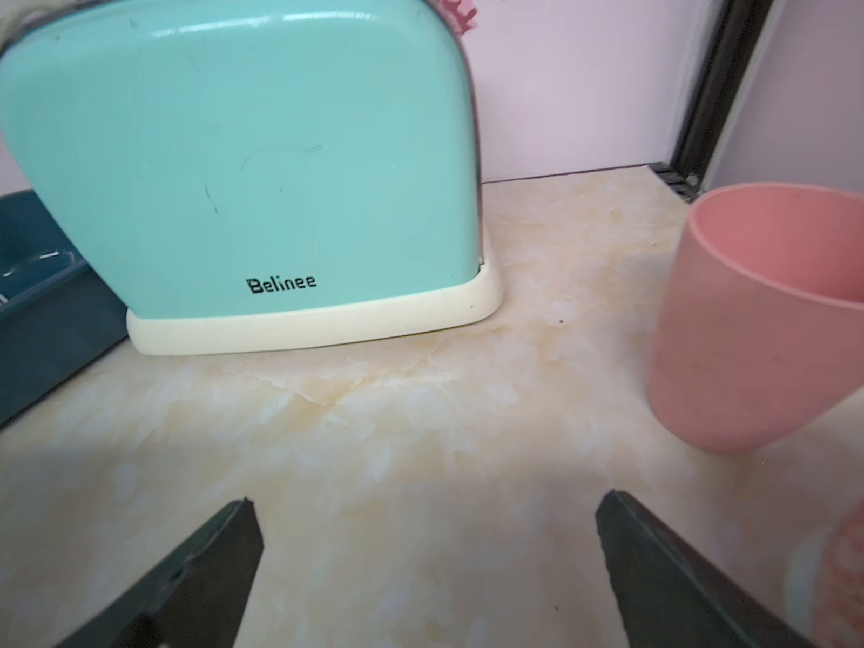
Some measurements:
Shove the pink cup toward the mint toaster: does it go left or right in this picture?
left
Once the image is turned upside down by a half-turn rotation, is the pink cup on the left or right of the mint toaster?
left
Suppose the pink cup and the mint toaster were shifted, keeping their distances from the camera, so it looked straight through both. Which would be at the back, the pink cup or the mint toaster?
the mint toaster
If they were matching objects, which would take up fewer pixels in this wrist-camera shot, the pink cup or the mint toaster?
the mint toaster
